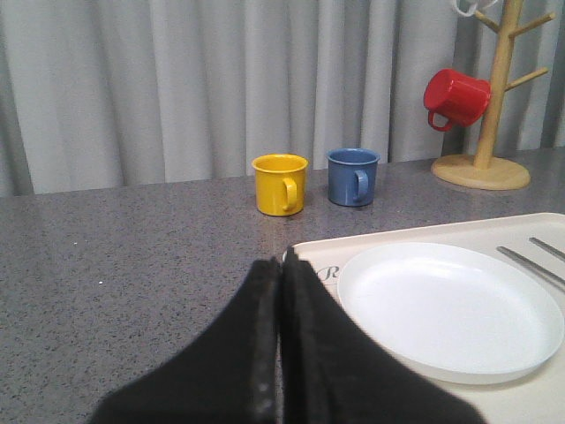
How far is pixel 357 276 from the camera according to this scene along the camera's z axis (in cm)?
44.1

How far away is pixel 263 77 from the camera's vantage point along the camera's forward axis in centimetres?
70.6

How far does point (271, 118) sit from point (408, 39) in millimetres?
274

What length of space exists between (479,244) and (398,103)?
355 millimetres

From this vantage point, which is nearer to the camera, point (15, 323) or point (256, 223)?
point (15, 323)

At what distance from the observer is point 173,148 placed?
71.1 centimetres

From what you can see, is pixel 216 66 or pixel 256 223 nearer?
pixel 256 223

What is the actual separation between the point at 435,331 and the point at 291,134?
0.47 metres

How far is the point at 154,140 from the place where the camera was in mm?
718

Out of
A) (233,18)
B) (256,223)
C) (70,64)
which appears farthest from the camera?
(233,18)

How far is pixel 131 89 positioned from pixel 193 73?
0.331 feet

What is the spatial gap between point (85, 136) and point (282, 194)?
0.33m

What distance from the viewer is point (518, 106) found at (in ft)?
2.73

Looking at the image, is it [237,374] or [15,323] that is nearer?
[237,374]

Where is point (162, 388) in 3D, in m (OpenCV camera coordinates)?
(-0.017, 0.027, 0.061)

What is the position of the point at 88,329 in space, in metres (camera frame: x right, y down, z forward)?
(-0.169, 0.120, 0.380)

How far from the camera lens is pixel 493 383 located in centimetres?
31.8

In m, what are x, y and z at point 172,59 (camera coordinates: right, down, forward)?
(-0.168, -0.202, 0.662)

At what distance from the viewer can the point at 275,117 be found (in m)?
0.74

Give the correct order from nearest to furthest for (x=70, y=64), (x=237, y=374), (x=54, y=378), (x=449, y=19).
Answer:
1. (x=237, y=374)
2. (x=54, y=378)
3. (x=70, y=64)
4. (x=449, y=19)

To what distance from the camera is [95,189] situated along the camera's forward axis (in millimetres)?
703

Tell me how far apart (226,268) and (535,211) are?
43.6 cm

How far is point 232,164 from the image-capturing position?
767 millimetres
